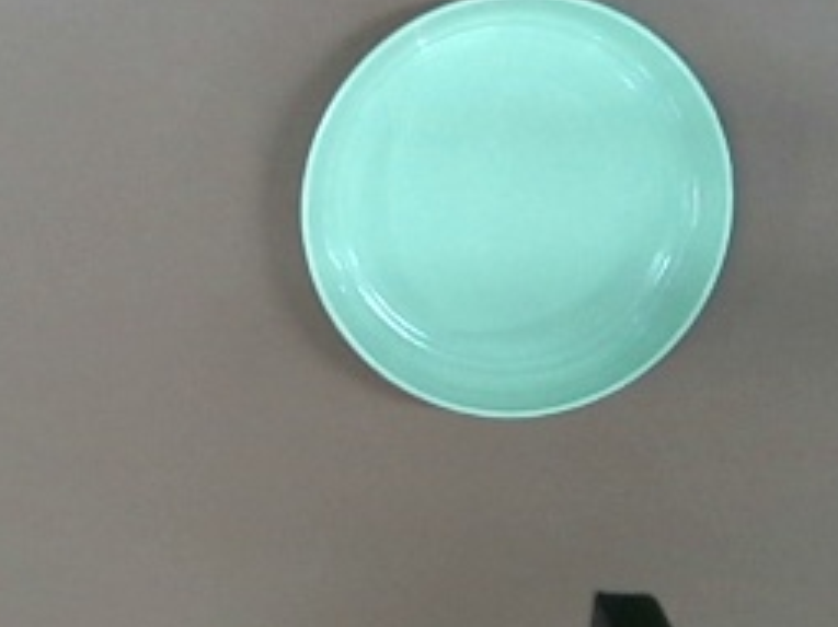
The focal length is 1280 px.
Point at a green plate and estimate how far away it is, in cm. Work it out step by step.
Location: (520, 188)
Edge pixels: (303, 203), (731, 203)
Size in pixels = 731 - 303 = 428 px
True size ≈ 19.8 cm
Distance = focal length * true size / size in pixels = 1280 * 19.8 / 428 = 59.2 cm
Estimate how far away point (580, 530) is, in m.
0.64
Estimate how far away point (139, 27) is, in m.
0.59
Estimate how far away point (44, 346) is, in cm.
61.9
